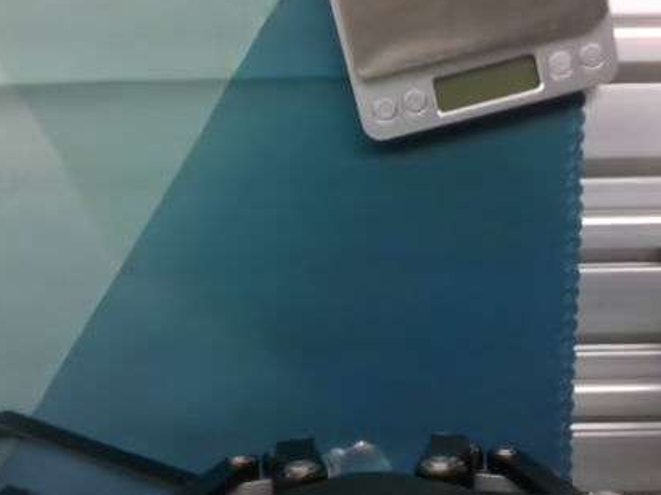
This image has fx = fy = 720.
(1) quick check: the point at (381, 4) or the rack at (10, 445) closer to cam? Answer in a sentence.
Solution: The point at (381, 4) is the nearer one.
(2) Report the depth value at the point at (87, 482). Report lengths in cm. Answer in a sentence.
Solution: I'd say 34.8 centimeters.
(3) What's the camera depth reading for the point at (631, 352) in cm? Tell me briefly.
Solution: Maybe 32.5 centimeters.
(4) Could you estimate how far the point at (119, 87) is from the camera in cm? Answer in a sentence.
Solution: I'd say 30.5 centimeters.
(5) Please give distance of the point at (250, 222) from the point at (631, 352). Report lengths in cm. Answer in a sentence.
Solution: They're about 18.2 centimeters apart.
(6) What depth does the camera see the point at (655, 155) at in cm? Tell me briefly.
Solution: Roughly 30.4 centimeters from the viewpoint.
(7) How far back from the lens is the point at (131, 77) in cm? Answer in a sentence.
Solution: The camera is 30.4 centimeters from the point at (131, 77).
